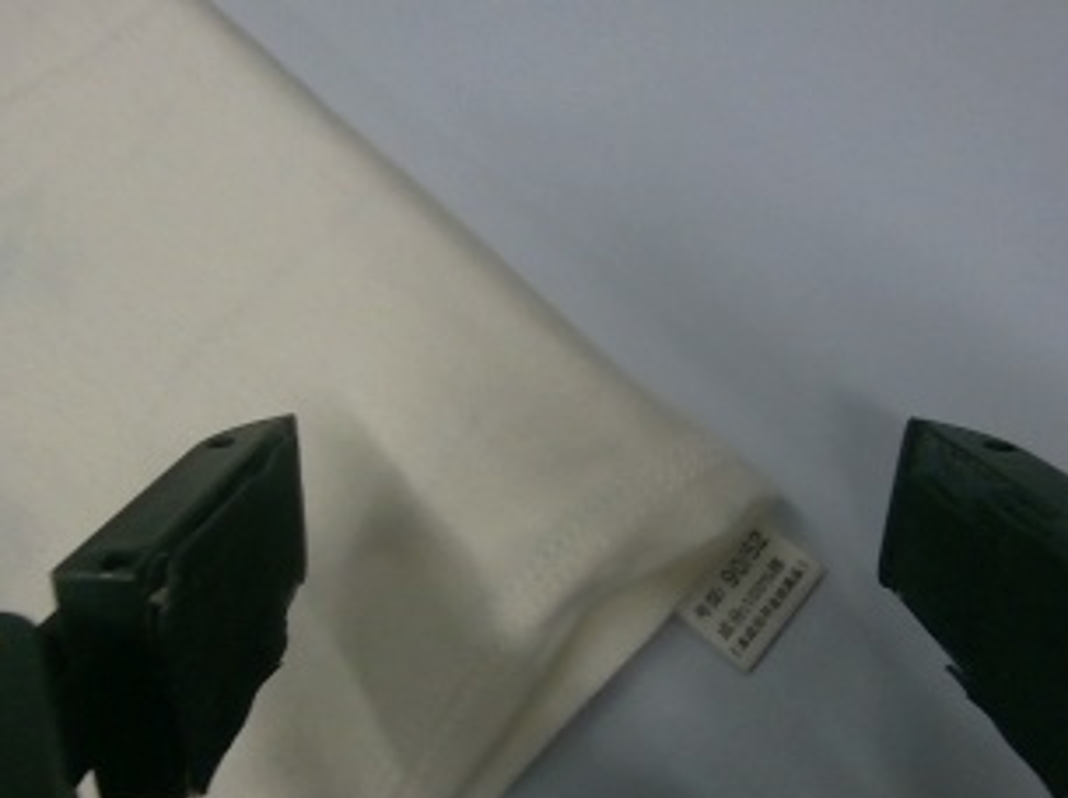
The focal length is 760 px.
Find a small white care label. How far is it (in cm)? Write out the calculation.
Pixel: (751, 603)
Opposite edges: (712, 644), (792, 542)
Size in the image = √((792 - 712)² + (644 - 542)²) = 130 px
Physical size ≈ 1.9 cm
Depth = focal length · physical size / size in the image = 760 · 1.9 / 130 = 11.1 cm
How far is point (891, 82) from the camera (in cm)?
14.2
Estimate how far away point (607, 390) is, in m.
0.123
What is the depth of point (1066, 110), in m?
0.136
